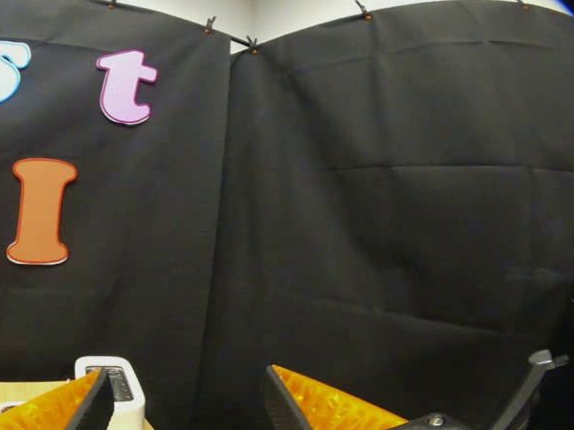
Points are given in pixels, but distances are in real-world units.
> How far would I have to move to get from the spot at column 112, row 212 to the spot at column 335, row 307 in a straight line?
59 cm
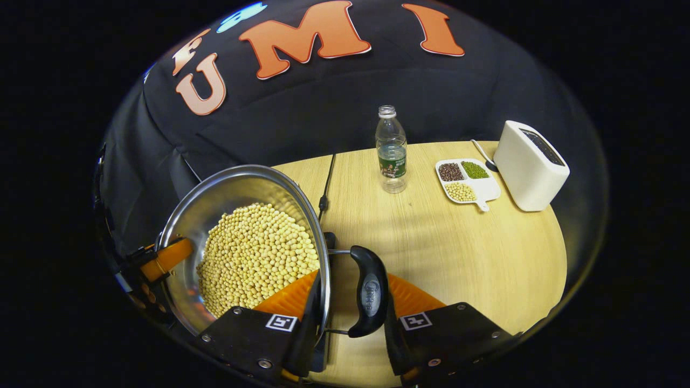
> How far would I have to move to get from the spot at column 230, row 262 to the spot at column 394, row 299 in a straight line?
22 cm
